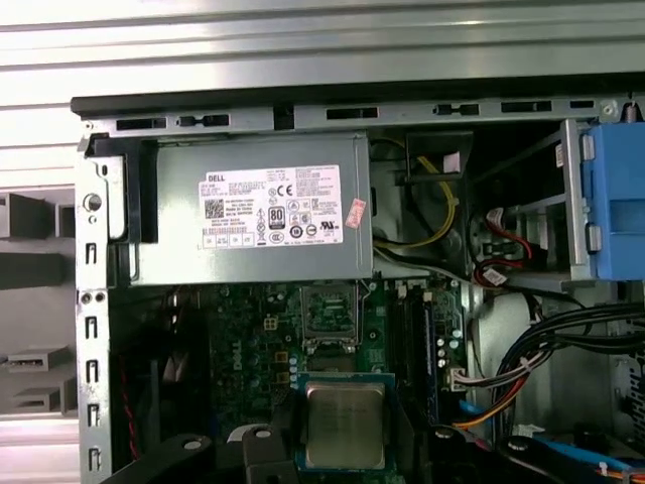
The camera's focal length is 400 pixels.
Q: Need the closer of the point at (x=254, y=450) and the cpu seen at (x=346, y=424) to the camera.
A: the point at (x=254, y=450)
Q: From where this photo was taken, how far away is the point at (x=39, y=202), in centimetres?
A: 36.7 cm
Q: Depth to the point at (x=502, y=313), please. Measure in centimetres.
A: 36.7 cm
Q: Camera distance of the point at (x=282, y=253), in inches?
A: 8.5 in
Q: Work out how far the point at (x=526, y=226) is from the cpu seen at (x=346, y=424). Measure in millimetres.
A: 294 mm
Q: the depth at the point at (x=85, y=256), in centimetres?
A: 20.5 cm
